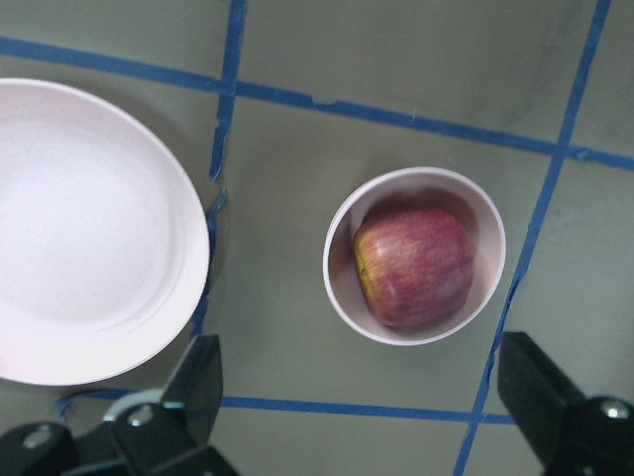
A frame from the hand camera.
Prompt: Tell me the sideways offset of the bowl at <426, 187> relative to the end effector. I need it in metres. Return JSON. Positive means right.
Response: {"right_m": 0.051}

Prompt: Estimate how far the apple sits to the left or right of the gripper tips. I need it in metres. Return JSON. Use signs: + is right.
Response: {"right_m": 0.037}

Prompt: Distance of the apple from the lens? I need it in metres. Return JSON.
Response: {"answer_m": 0.272}

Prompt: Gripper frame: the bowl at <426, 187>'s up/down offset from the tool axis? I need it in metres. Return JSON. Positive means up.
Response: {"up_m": 0.039}

